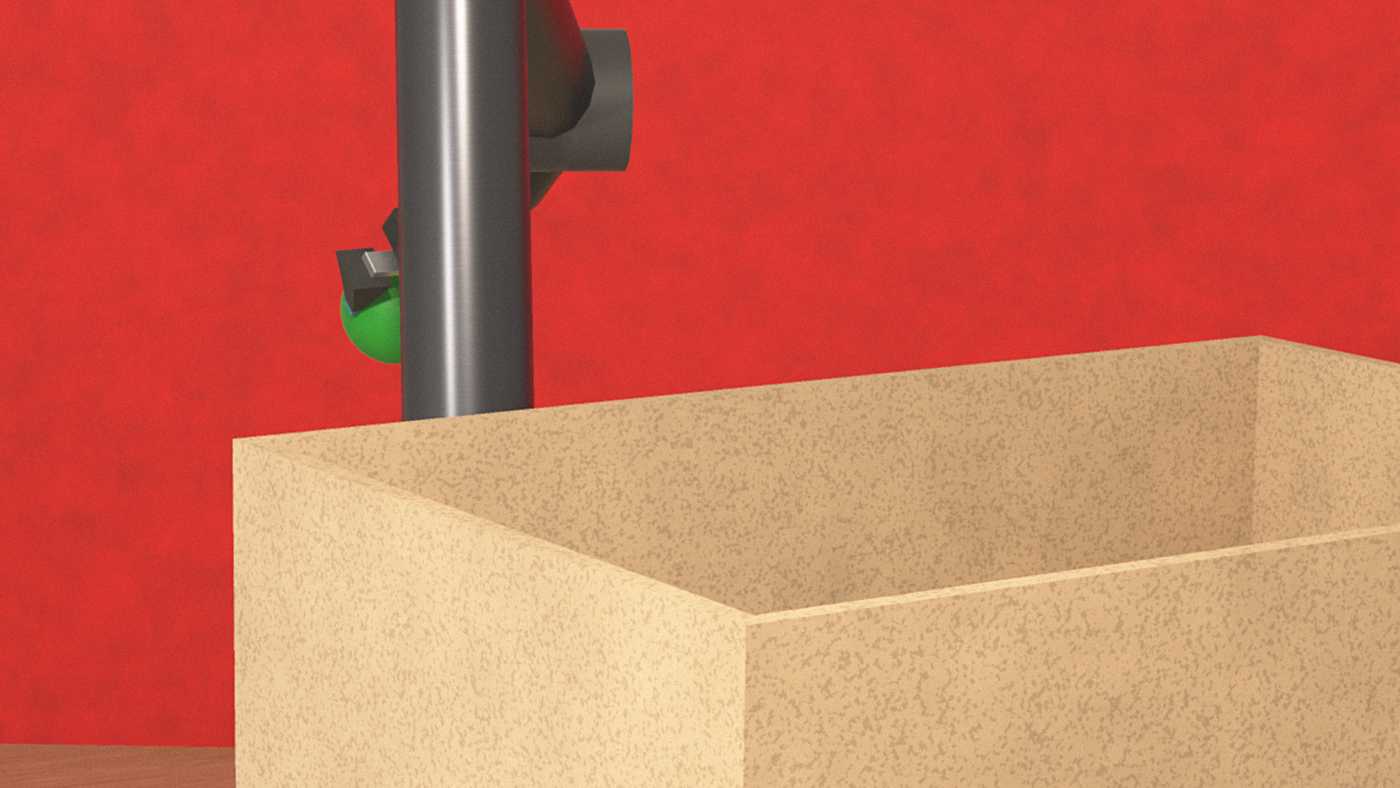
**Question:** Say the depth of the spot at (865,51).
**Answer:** About 15.3 feet

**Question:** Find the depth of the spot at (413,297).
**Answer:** About 5.8 feet

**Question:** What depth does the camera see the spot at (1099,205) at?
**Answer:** About 15.4 feet

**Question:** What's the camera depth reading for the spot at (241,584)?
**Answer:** About 5.3 feet

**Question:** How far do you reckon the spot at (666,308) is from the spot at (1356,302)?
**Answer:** About 2.9 feet

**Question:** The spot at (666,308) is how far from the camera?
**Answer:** About 15.5 feet

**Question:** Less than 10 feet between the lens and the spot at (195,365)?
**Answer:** No

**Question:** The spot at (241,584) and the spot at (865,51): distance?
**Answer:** About 10.3 feet

